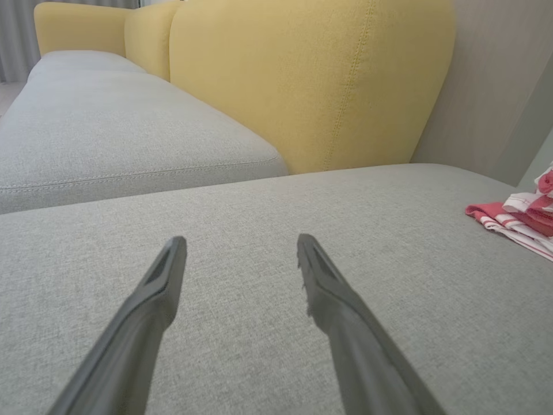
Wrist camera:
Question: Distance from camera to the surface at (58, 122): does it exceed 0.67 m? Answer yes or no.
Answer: No.

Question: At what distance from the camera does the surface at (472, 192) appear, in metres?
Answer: Close to 0.433 m.

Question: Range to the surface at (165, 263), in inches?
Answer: That's 3.6 in.

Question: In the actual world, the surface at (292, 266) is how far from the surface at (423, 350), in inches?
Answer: Just about 3.7 in.

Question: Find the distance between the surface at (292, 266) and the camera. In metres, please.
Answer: I'd say 0.212 m.

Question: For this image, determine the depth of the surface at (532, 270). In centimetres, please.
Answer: 27.1 cm from the camera.

